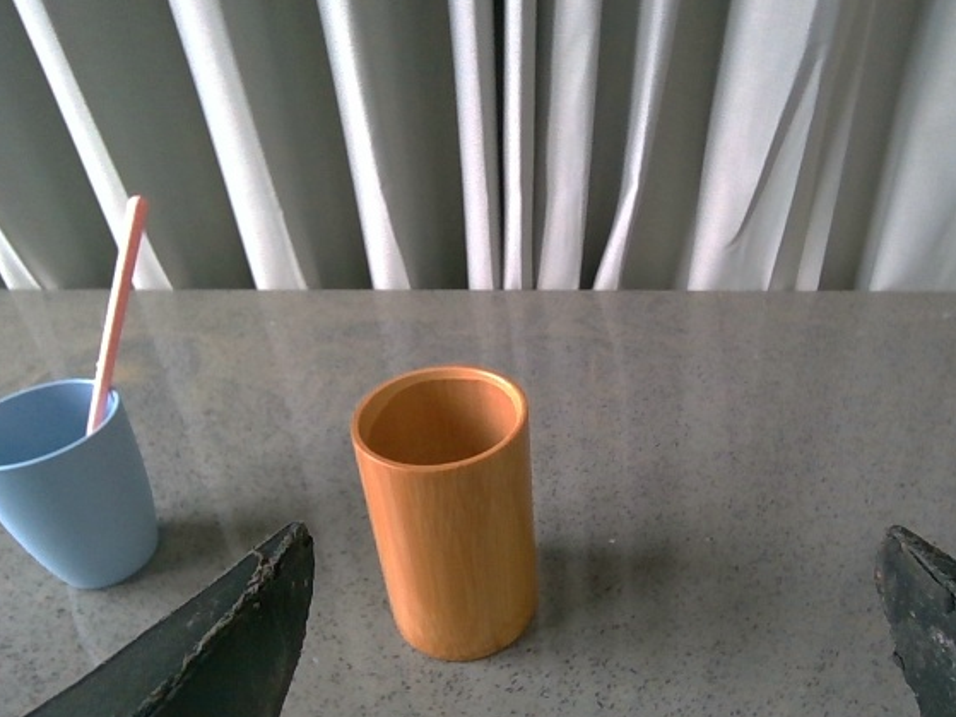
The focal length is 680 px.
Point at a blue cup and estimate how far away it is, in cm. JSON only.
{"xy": [76, 481], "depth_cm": 34.3}
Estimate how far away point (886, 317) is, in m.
0.646
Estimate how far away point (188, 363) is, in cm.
59.9
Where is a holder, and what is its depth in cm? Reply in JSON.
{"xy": [447, 507], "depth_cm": 28.9}
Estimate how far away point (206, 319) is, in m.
0.669
